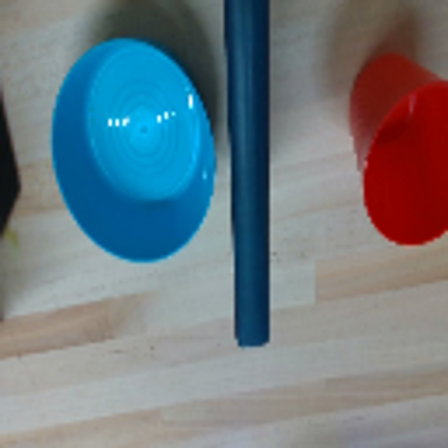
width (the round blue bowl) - 0.116 m
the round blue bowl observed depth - 0.344 m
